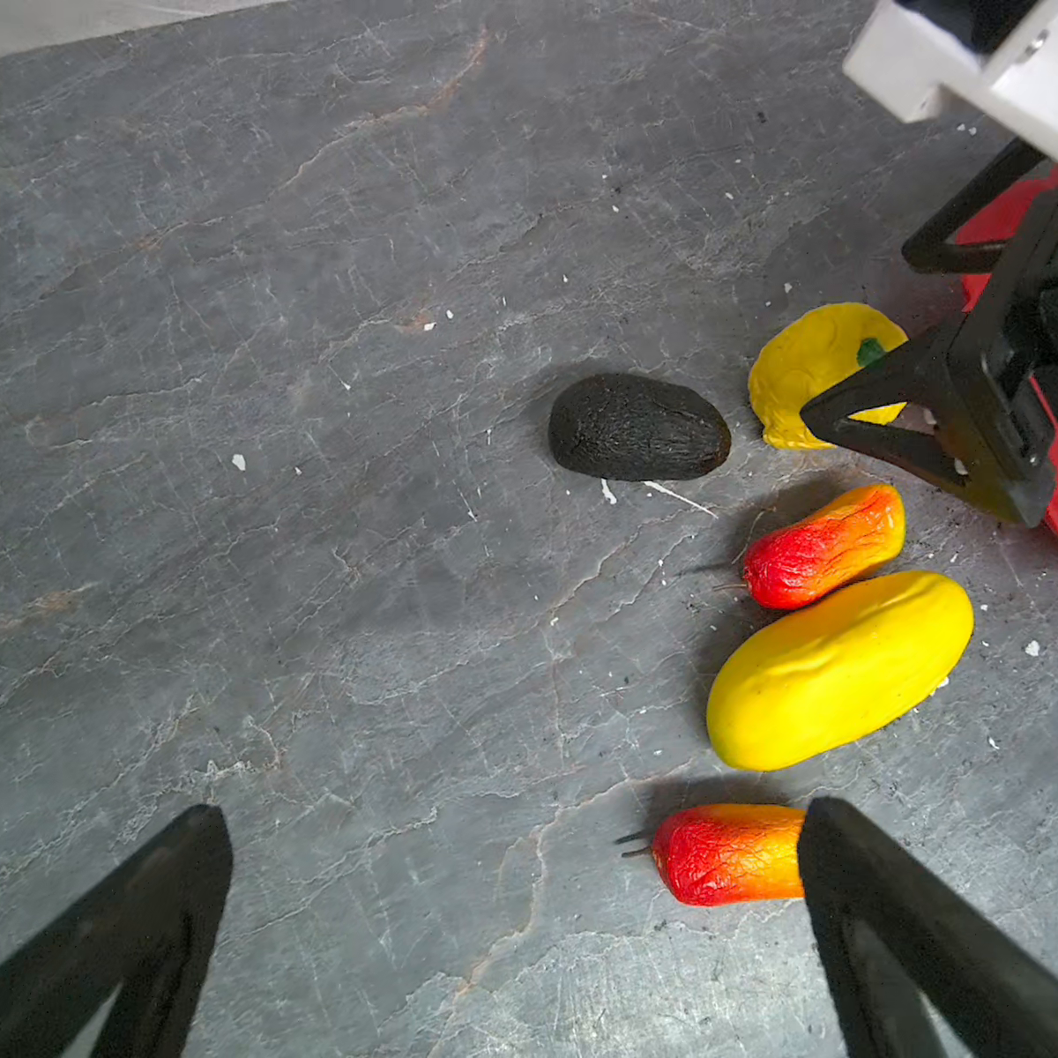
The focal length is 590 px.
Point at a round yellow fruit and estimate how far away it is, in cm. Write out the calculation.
Location: (838, 670)
Edges: (710, 734), (970, 602)
Apparent size = √((970 − 710)² + (734 − 602)²) = 292 px
Real size ≈ 12.4 cm
Depth = focal length × real size ÷ apparent size = 590 × 12.4 ÷ 292 = 25.1 cm
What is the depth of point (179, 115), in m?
0.405
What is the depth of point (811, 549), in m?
0.284
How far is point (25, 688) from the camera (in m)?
0.305
